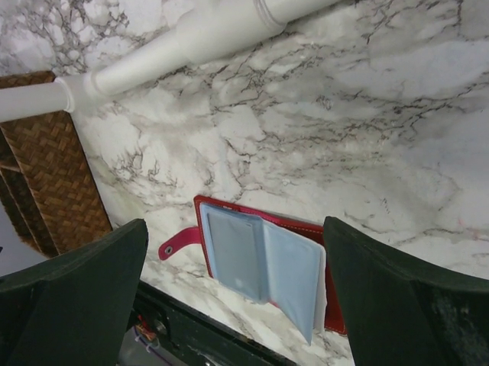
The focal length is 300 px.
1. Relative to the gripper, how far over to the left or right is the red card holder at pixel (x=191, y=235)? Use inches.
2.1 inches to the left
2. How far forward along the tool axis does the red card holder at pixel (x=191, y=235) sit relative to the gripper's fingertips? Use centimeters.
8.6 centimeters
